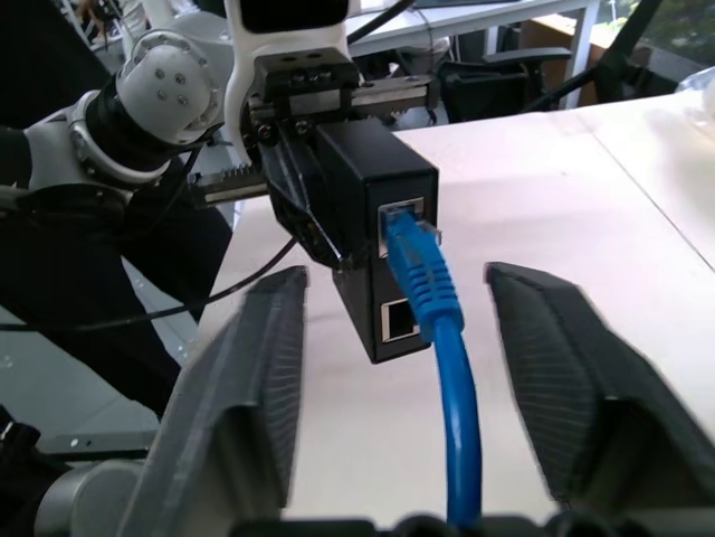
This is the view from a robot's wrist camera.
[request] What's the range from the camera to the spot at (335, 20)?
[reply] approx. 16.6 centimetres
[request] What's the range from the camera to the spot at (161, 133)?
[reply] approx. 24.8 centimetres
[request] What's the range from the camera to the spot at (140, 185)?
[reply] approx. 28.9 centimetres
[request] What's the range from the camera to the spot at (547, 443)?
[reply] approx. 7.4 centimetres
